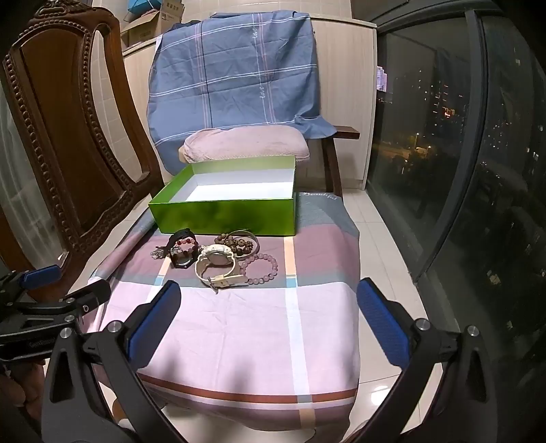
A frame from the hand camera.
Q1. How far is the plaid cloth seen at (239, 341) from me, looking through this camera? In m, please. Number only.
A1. 0.214

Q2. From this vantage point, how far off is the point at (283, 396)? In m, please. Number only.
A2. 0.156

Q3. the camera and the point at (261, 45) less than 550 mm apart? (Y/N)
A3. N

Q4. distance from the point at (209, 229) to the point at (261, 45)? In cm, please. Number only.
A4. 101.2

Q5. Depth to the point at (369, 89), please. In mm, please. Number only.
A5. 913

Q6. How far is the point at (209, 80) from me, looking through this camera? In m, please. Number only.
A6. 0.897

